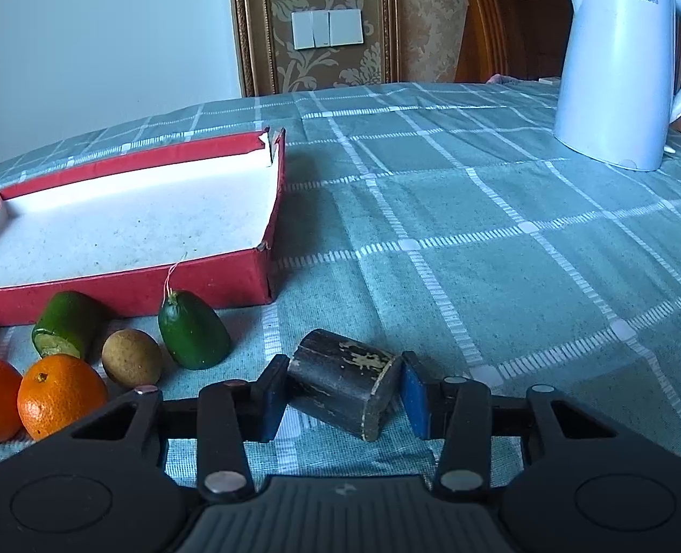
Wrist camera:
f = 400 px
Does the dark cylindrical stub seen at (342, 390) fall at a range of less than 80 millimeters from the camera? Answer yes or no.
no
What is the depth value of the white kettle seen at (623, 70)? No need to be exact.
approx. 303 millimeters
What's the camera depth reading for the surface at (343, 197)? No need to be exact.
approx. 299 millimeters
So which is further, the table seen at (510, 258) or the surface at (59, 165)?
the surface at (59, 165)
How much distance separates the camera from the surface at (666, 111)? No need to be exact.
approx. 313 millimeters
